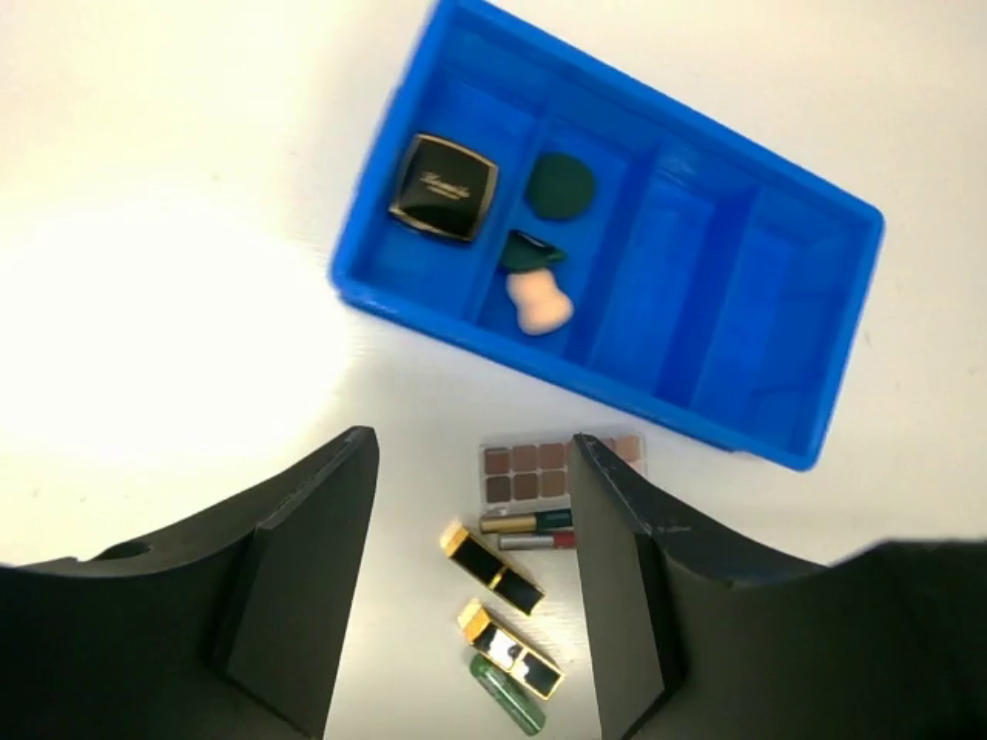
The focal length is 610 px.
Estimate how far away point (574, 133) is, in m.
0.451
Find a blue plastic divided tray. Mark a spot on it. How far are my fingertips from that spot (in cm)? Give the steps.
Where the fingertips would meet: pixel (468, 443), depth ~ 14.9 cm
Blue plastic divided tray: pixel (694, 309), depth ~ 46.1 cm
Forward = object depth - fingertip depth = 46.1 - 14.9 = 31.2 cm
Right of the fingertips ~ 15.9 cm
Down from the fingertips ~ -6.7 cm
Total distance = sqrt(forward**2 + right**2 + down**2) = sqrt(31.2**2 + 15.9**2 + (-6.7)**2) = 35.7 cm
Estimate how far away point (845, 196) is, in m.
0.424
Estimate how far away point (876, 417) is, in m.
0.528
